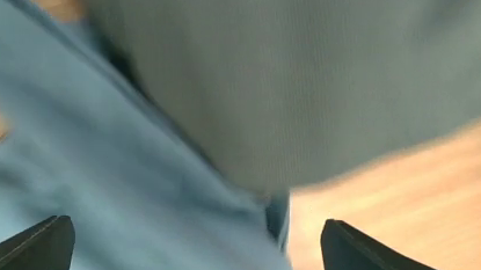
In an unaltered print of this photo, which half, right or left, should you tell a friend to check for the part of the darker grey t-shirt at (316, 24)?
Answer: right
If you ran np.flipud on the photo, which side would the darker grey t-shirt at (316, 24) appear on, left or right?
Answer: right
